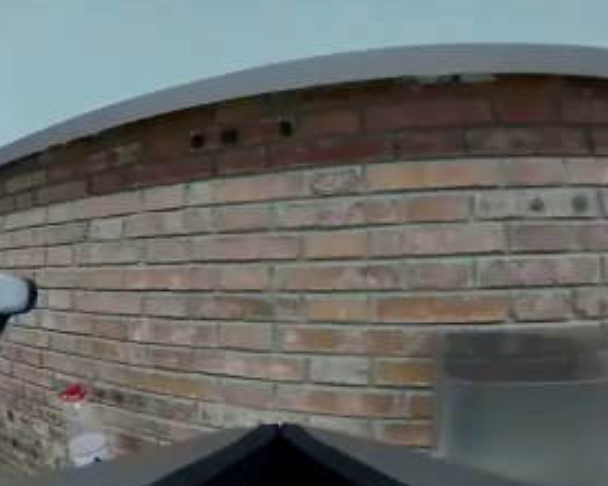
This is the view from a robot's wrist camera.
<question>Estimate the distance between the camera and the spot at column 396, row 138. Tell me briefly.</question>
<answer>Somewhere near 23.0 inches.</answer>
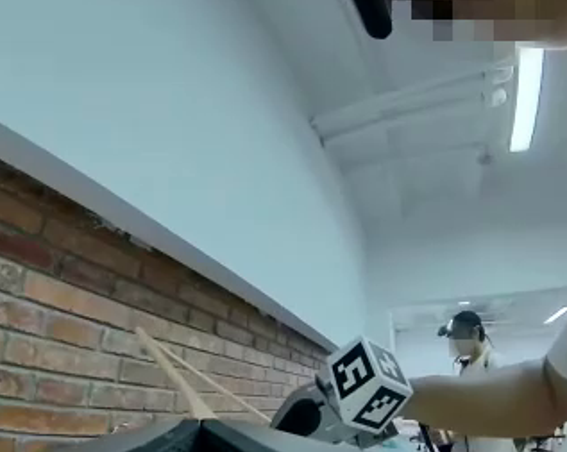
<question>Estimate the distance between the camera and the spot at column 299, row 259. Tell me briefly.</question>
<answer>Somewhere near 43.9 inches.</answer>
